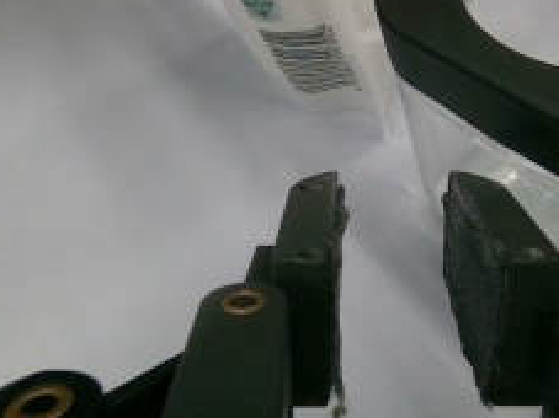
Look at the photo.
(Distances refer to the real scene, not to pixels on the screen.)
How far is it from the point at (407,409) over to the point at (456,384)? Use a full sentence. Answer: From the point at (407,409) to the point at (456,384) it is 14 mm.
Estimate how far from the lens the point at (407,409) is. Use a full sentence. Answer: In camera coordinates, the point at (407,409) has a depth of 138 mm.
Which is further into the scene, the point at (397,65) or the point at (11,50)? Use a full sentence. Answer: Comparing the point at (397,65) with the point at (11,50), the object at greater depth is the point at (11,50).
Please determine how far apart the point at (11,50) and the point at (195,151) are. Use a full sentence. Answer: The real-world distance between the point at (11,50) and the point at (195,151) is approximately 147 mm.
